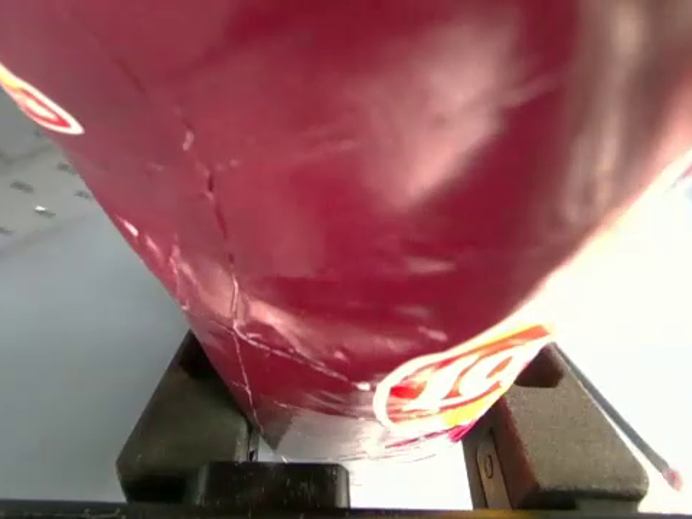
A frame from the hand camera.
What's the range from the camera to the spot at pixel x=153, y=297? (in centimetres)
~24.8 cm.
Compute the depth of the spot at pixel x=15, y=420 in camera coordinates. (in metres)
~0.211 m.
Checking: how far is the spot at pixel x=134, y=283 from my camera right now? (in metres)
~0.251 m.
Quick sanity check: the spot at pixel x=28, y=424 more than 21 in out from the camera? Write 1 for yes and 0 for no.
0
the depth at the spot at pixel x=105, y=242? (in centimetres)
~26.1 cm.
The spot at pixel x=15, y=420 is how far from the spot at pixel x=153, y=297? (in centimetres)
~8.4 cm.
